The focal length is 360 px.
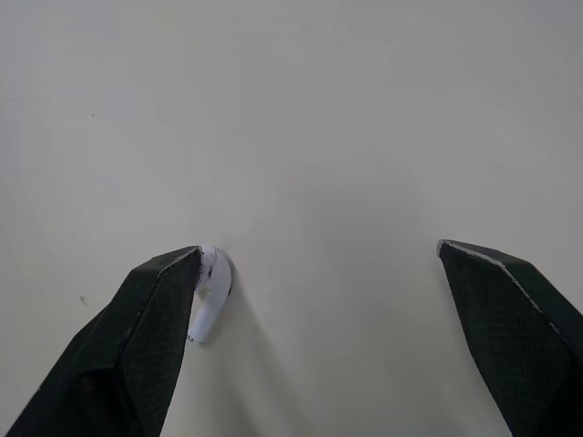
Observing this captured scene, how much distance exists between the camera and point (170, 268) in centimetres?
7.8

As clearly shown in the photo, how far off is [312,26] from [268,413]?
15.3cm

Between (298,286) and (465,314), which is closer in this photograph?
(465,314)

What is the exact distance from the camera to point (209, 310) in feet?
0.39

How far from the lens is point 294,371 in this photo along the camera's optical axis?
0.381 feet

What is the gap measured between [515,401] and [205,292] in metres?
0.09

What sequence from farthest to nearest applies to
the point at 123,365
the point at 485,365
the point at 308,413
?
1. the point at 308,413
2. the point at 485,365
3. the point at 123,365

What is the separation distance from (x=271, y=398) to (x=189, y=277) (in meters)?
0.05

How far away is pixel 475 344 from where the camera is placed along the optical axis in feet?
0.27

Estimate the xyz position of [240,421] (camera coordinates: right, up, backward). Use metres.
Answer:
(-0.016, -0.065, -0.112)

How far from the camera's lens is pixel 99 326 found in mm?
61

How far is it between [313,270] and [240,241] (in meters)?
0.03

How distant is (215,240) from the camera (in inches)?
4.90

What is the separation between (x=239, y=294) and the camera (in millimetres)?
121

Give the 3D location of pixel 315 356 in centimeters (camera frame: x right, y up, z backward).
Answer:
(0.8, -4.6, -11.7)

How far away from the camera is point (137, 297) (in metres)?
0.07

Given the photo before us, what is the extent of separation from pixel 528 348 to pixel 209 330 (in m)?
0.09

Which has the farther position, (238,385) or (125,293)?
(238,385)

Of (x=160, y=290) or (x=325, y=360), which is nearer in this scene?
(x=160, y=290)

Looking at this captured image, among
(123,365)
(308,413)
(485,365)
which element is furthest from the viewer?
(308,413)

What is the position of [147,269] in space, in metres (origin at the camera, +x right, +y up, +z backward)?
(-0.030, -0.011, -0.075)

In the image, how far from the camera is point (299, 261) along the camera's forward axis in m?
0.12
